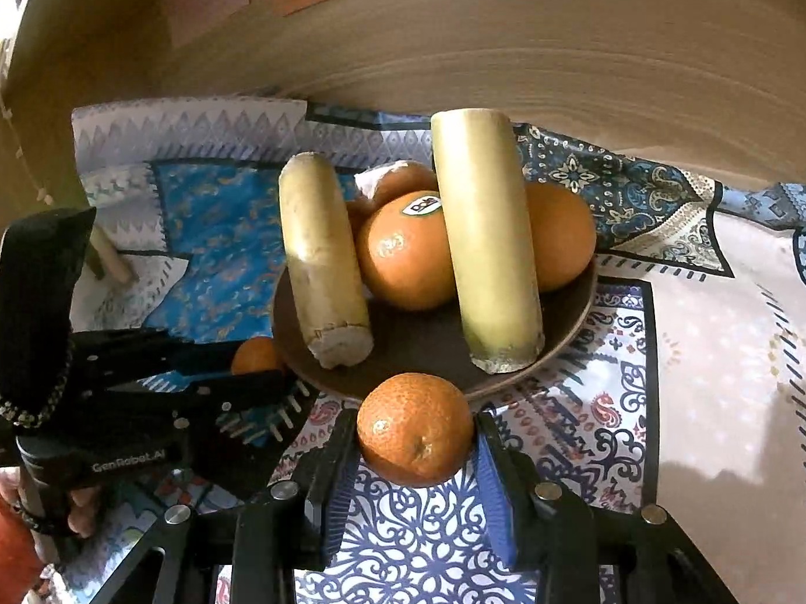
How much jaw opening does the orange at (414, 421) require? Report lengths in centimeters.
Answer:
Approx. 3.4 centimeters
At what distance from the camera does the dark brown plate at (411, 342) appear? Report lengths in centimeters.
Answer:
Approx. 18.8 centimeters
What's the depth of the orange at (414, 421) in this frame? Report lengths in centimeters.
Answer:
Approx. 9.8 centimeters
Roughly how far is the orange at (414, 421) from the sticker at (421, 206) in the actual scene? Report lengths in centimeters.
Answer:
Approx. 10.9 centimeters
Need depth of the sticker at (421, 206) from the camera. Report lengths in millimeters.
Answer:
Approx. 165 millimeters
